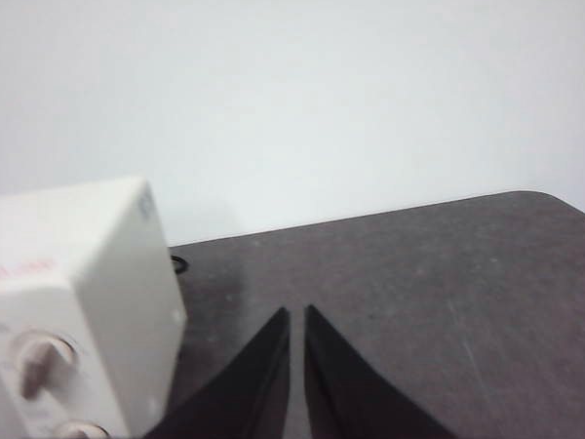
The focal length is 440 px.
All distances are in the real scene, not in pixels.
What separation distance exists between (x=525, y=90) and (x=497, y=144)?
0.089m

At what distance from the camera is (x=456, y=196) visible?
0.742 m

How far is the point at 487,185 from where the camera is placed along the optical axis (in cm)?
73.8

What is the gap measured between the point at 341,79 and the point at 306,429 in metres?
0.475

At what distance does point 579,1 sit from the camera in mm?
626

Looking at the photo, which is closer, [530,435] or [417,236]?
[530,435]

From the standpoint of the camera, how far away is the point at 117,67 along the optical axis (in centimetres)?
62.1

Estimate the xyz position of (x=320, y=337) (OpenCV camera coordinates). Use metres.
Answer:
(0.006, 0.027, 0.100)

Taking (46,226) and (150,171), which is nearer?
(46,226)

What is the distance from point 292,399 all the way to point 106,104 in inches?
19.12

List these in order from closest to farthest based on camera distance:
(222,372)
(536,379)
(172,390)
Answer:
1. (222,372)
2. (536,379)
3. (172,390)

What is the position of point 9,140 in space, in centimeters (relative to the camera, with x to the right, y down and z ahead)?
(-41.7, -11.6, 65.0)

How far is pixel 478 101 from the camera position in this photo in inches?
26.65

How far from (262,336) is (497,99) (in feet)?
2.276

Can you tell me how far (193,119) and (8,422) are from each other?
18.28 inches

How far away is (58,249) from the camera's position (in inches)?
11.66

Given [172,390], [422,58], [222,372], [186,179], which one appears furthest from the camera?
[186,179]

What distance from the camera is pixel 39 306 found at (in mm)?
261

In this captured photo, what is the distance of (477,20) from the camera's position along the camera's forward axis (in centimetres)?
62.8

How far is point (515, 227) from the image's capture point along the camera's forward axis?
2.168 feet

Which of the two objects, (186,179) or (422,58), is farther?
(186,179)

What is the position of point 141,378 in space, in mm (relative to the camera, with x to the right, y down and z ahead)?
(-112, 118, 331)

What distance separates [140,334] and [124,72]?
0.427 metres
